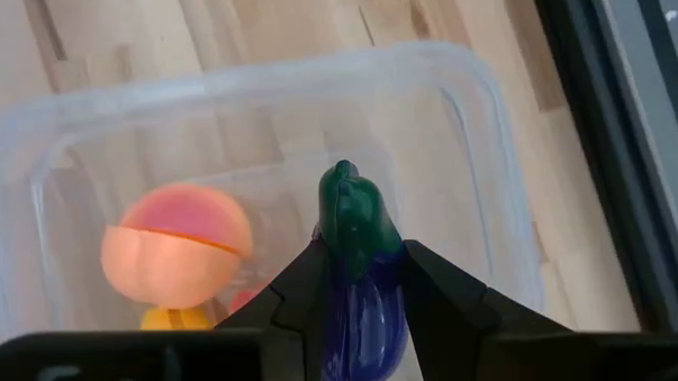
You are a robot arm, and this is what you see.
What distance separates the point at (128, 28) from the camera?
Estimated at 181mm.
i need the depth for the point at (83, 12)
It's roughly 180mm from the lens.
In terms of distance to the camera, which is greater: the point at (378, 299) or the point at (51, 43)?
The point at (51, 43) is further.
